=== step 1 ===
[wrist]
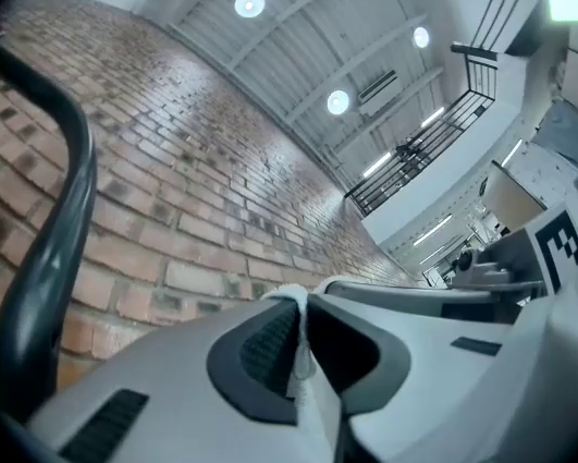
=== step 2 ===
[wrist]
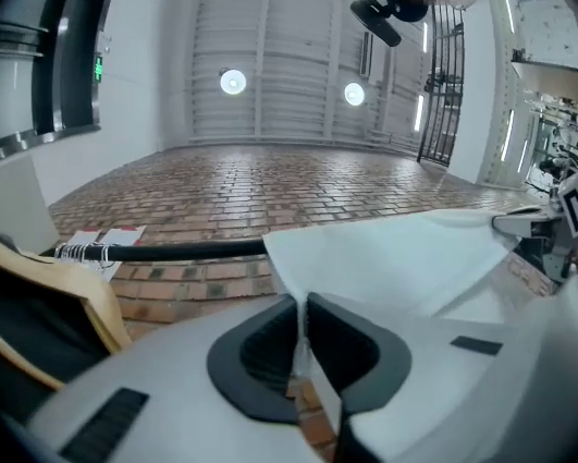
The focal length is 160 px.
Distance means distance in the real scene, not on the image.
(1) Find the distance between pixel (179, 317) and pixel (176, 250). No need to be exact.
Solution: Close to 21 centimeters.
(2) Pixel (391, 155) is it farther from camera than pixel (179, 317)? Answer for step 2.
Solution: Yes
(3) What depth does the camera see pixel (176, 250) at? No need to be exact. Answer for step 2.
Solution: Close to 22 centimeters.
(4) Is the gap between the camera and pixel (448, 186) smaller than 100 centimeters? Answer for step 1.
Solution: No
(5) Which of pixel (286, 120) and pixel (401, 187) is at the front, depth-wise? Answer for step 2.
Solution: Pixel (401, 187) is nearer.
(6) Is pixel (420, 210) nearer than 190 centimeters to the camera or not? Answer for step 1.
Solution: No
